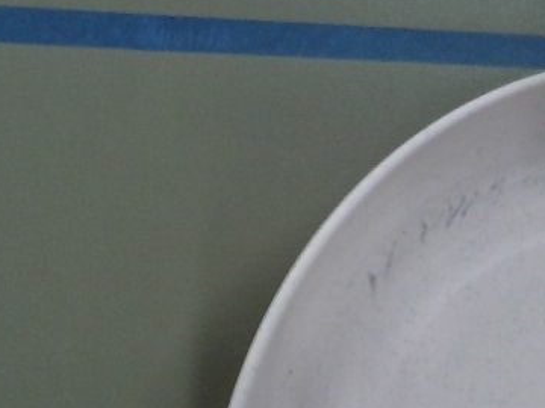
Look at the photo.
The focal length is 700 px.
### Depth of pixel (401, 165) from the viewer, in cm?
15.5 centimeters

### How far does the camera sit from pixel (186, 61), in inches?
7.2 inches

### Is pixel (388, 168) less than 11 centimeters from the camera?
no

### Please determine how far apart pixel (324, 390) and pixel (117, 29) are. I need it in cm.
10.3 centimeters

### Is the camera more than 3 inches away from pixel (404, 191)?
yes

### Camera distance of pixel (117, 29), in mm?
179 millimeters

